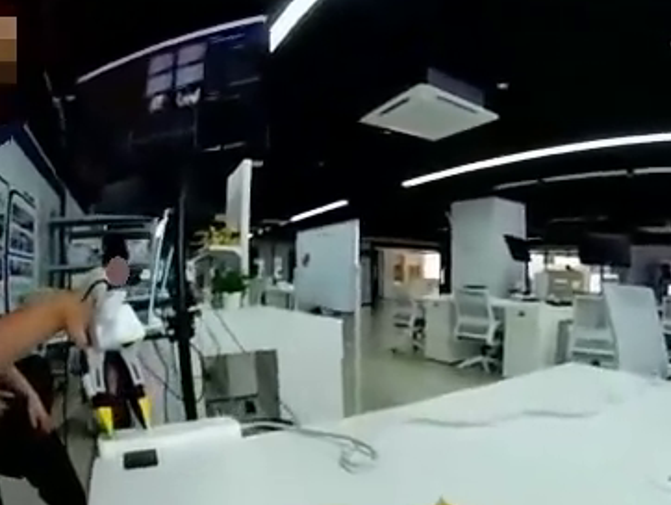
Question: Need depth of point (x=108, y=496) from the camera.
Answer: 32.0 cm

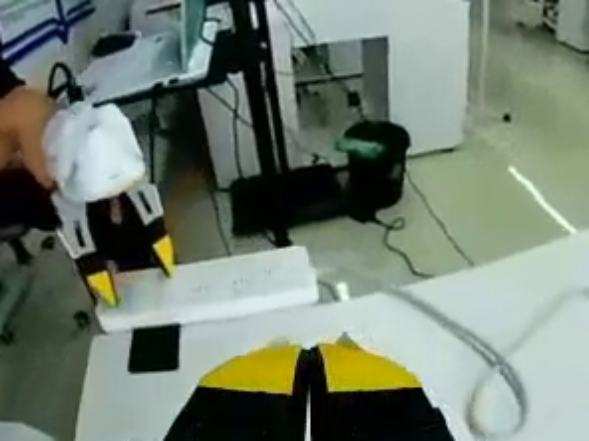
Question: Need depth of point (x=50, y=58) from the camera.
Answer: 242.2 cm

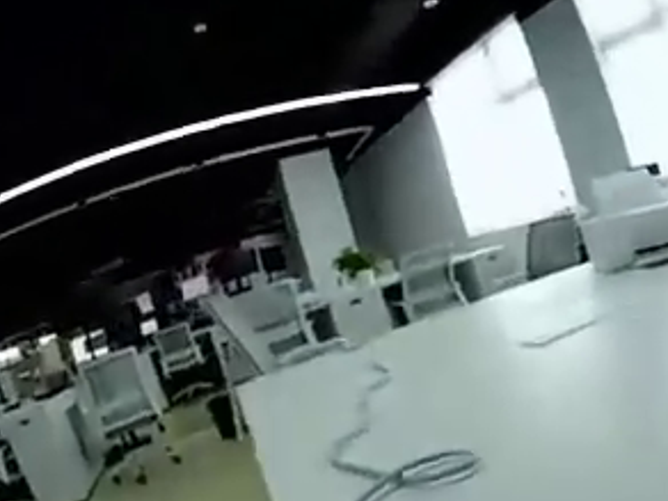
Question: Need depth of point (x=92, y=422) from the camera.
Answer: 301.9 cm

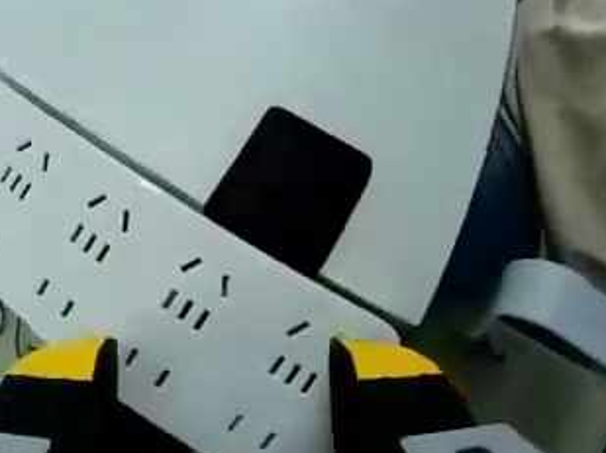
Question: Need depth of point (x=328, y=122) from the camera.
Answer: 17.0 cm

